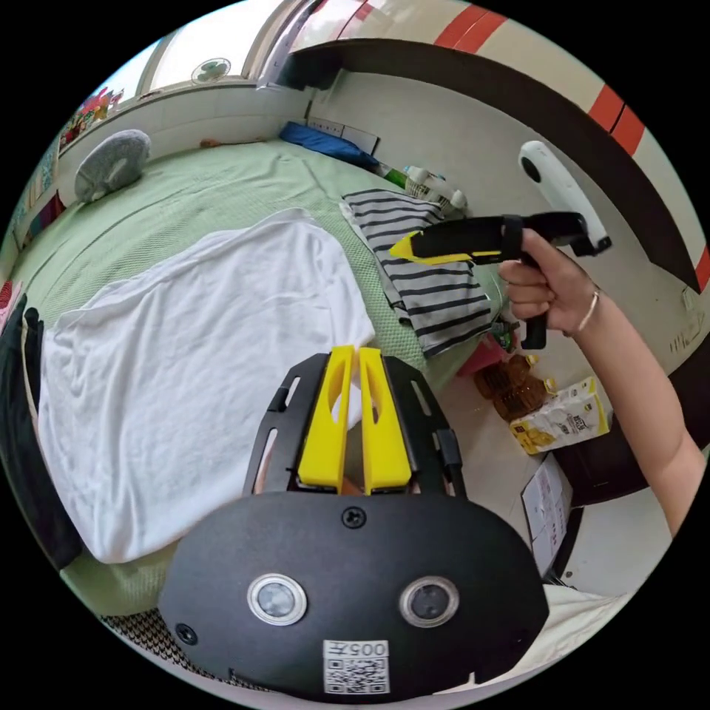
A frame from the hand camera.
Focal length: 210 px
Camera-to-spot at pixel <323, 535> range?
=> 43mm
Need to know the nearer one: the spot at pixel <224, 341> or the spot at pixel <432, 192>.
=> The spot at pixel <224, 341>
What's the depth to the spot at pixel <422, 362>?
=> 397mm
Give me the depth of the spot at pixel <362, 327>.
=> 326mm
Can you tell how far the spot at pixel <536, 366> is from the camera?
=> 1059mm
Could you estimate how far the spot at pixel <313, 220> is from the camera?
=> 442mm
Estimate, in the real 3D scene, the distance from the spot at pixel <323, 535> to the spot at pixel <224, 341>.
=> 313mm
